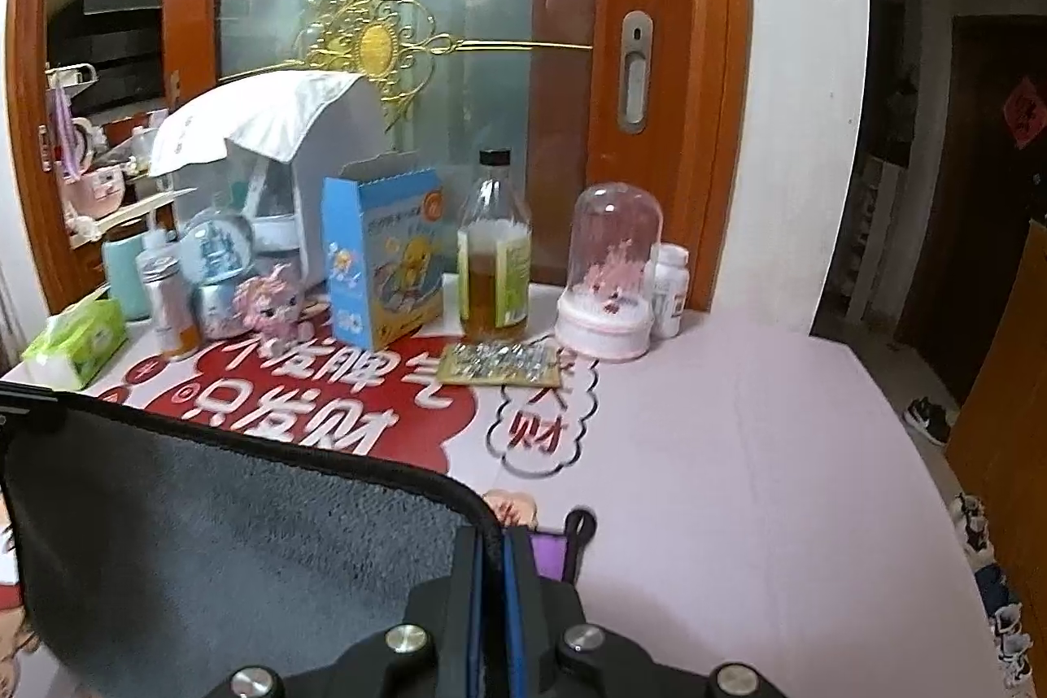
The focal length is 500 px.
**Before I do anything, I need to know how wide the snow globe near (x=603, y=317) is. Round it. Spell it out.**
nine centimetres

**what is distance between the snow globe near (x=603, y=317) and the blue carton near (x=381, y=211)
Round it. Spell it out.**
twenty-four centimetres

**How far away from the viewer does the snow globe near (x=603, y=317) sit? Round it. Spell it out.**
forty-nine centimetres

**How far away does the blue carton near (x=381, y=211) sit from the point where this was shot? Round it. Spell it out.**
forty-four centimetres

